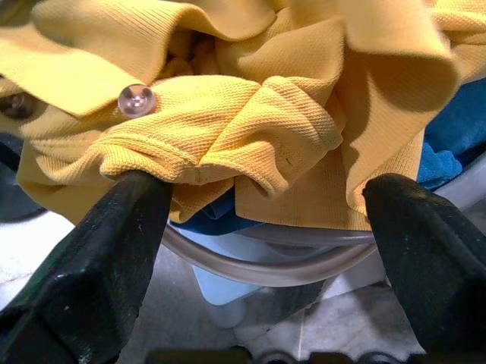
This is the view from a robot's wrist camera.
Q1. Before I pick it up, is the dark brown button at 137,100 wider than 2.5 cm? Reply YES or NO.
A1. NO.

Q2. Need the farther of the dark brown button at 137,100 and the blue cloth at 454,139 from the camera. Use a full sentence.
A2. In terms of distance to the camera, between the dark brown button at 137,100 and the blue cloth at 454,139 the larger belongs to the blue cloth.

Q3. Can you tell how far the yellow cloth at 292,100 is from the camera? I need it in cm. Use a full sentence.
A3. The estimated depth of the yellow cloth at 292,100 from the camera is 9.0 cm.

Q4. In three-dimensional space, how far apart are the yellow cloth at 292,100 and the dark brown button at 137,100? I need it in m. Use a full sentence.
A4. The actual distance between the yellow cloth at 292,100 and the dark brown button at 137,100 is close to 0.045 m.

